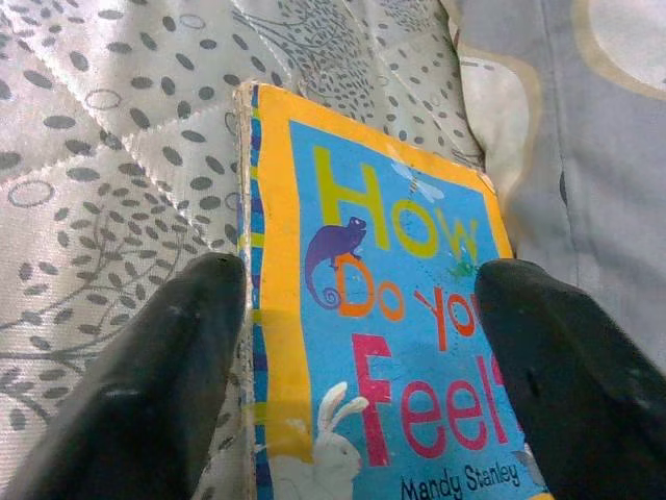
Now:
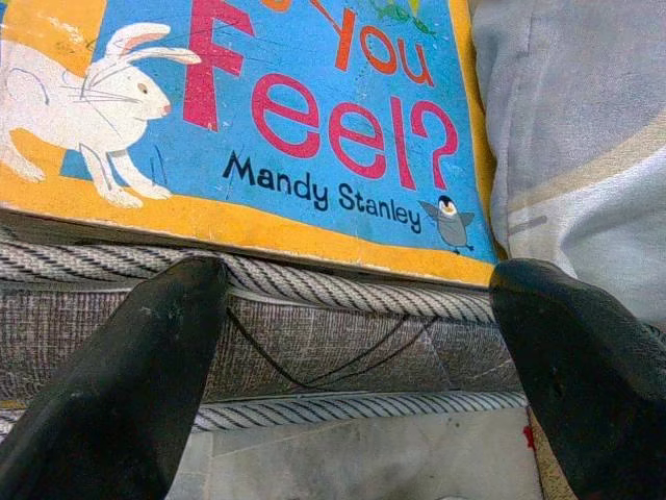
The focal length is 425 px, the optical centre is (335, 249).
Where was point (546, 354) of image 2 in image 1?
on the gripper
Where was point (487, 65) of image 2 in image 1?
hidden
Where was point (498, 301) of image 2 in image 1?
on the gripper
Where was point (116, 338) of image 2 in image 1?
on the gripper
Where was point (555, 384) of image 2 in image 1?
on the gripper
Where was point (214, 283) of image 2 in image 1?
out of view
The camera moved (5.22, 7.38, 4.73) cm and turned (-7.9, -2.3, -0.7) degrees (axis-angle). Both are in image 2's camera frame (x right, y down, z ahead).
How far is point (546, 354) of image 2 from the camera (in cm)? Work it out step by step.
Match in image 1: it moves with the camera, so can't triangulate
Depth by eye ≈ 7.8 cm
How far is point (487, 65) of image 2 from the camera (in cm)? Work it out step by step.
Match in image 1: hidden, so can't triangulate
Depth by eye ≈ 17.1 cm
